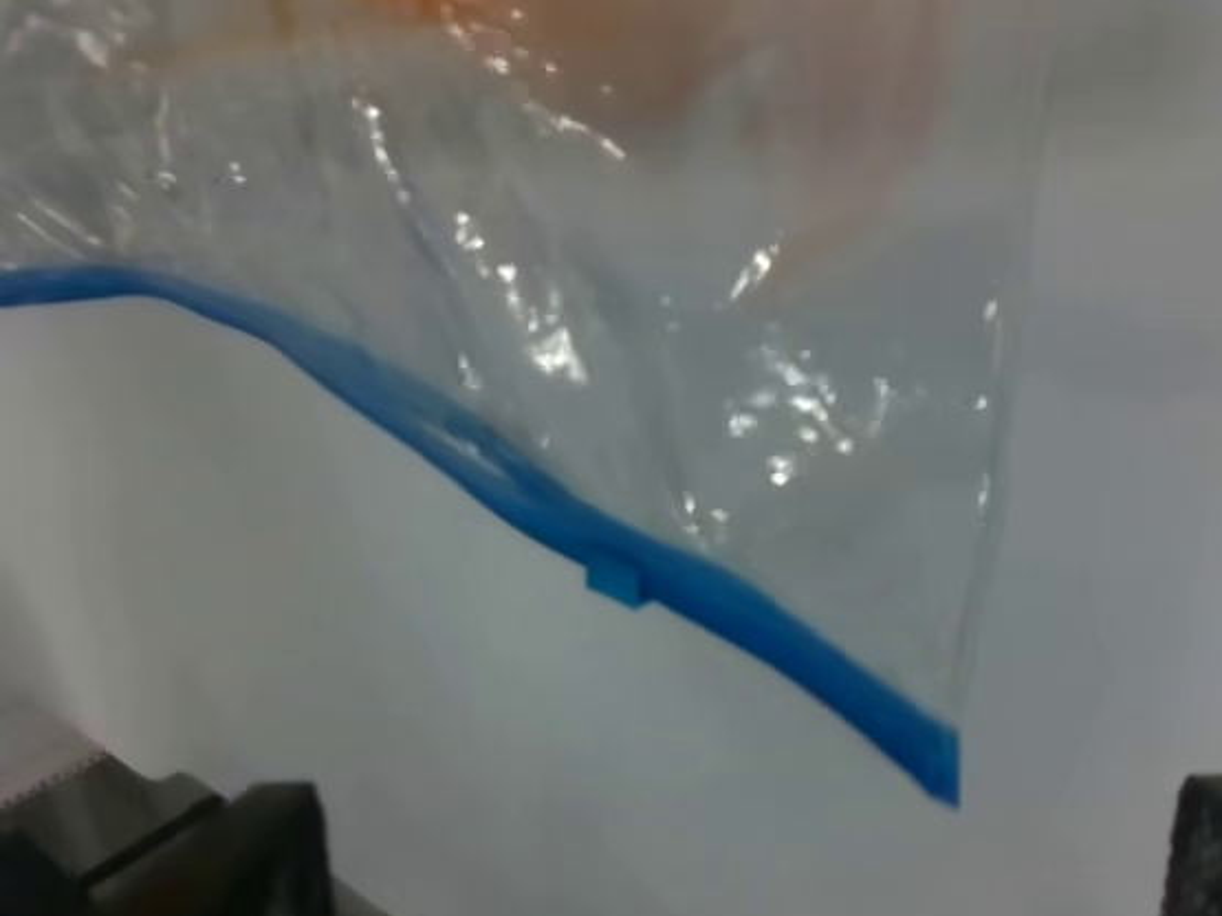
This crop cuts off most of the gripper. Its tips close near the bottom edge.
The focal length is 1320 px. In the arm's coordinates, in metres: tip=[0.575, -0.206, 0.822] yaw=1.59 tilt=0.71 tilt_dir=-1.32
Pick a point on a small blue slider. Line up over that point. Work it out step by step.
Small blue slider: at (619, 580)
Going straight down, the gripper lands at: (1200, 461)
Offset right in the image ≈ -0.057 m
Offset up in the image ≈ -0.014 m
Image right, in the arm's axes = (cos(yaw), sin(yaw)) = (cos(1.59), sin(1.59)) = (-0.019, 1.000)
Image up, in the arm's axes = (-sin(yaw), cos(yaw)) = (-1.000, -0.019)
Move = offset right · image right + offset up · image up = -0.057 · (-0.019, 1.000) + (-0.014) · (-1.000, -0.019) = (0.015, -0.057) m
Target = tip + move = (0.575, -0.206) + (0.015, -0.057) = (0.590, -0.263) m
Distance to move = √(0.015² + (-0.057)²) = 0.059 m
Lined up already (within 0.02 m)? 0.059 ≥ 0.02, so no
